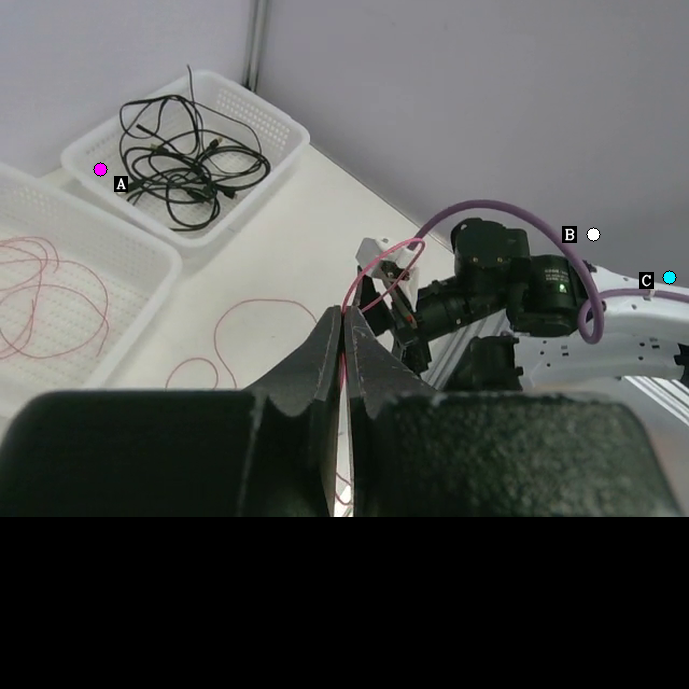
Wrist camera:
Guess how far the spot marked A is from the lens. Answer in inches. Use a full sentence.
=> The scene depth at the spot marked A is 27.1 inches.
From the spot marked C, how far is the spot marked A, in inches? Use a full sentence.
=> The straight-line distance between the spot marked C and the spot marked A is 38.8 inches.
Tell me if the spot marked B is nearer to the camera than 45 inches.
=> yes
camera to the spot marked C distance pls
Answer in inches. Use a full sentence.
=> The spot marked C appears at a camera distance of 28.8 inches.
